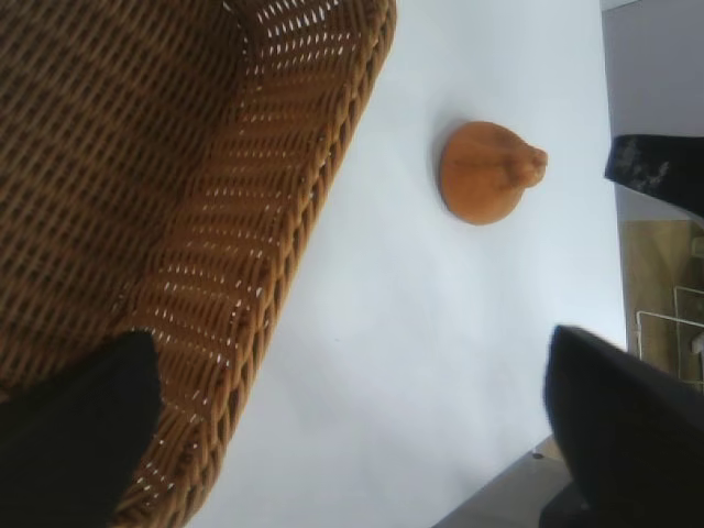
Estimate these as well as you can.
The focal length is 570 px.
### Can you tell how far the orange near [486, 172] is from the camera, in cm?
44.3 cm

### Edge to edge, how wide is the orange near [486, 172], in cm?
7.4 cm

